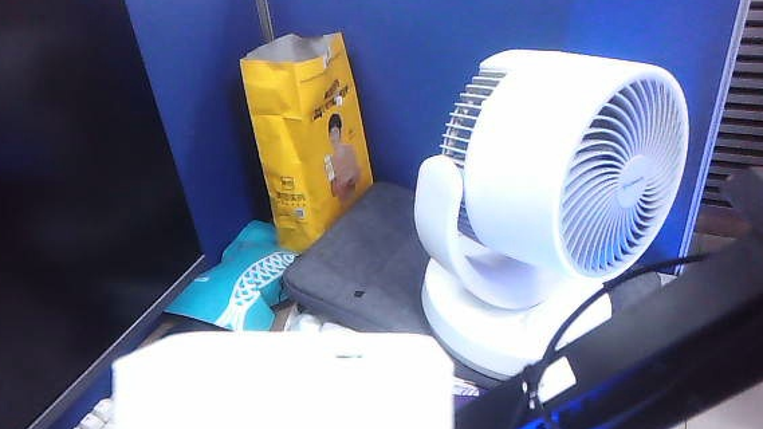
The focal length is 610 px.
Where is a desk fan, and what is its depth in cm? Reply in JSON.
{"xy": [549, 189], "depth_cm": 47.9}
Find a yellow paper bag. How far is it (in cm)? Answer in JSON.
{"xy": [298, 79], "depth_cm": 74.3}
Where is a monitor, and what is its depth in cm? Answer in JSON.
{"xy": [56, 240], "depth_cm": 48.5}
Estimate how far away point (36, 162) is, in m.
0.456
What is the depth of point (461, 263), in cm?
59.6
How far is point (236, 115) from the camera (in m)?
0.880
